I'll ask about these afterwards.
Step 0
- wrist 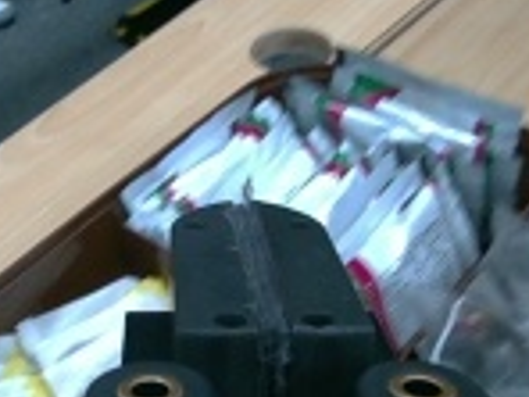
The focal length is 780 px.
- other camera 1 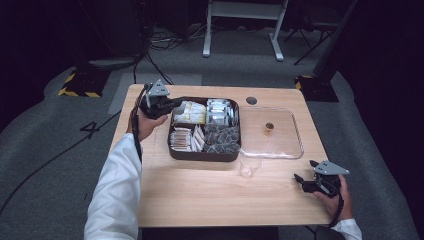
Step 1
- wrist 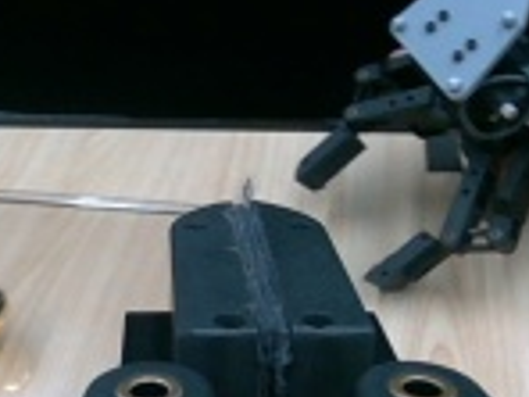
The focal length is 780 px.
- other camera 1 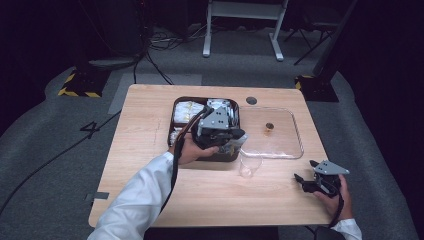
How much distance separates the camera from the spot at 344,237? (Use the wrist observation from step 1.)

0.459 metres

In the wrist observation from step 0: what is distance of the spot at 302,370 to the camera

0.088 metres

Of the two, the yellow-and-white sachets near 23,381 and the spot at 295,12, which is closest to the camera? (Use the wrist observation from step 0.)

the yellow-and-white sachets near 23,381

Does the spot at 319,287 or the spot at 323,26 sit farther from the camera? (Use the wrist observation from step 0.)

the spot at 323,26

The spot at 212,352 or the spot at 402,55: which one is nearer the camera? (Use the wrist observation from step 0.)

the spot at 212,352

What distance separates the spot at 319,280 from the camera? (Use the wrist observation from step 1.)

0.101 metres

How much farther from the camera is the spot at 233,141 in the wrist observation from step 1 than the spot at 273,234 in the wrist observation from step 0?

0.415 metres

